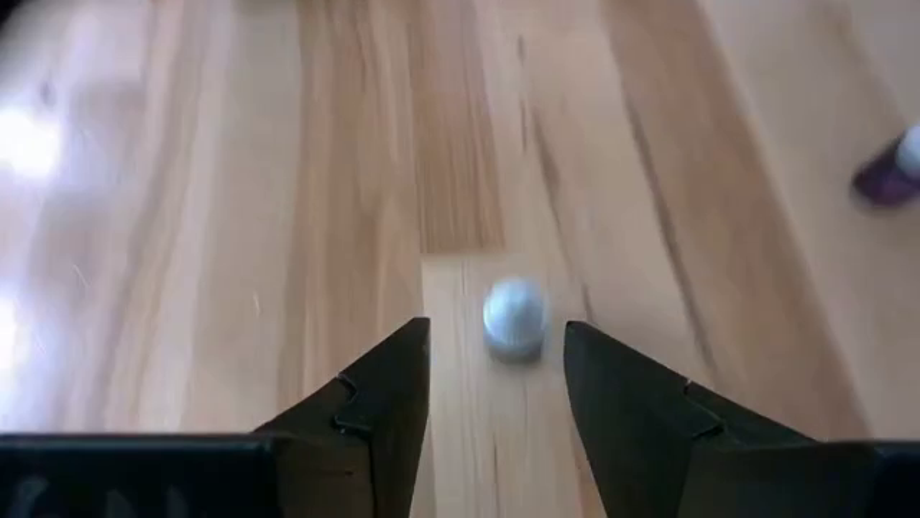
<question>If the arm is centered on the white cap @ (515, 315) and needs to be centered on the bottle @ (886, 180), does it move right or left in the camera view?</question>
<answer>right</answer>
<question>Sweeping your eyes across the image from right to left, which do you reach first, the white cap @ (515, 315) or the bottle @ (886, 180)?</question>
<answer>the bottle</answer>
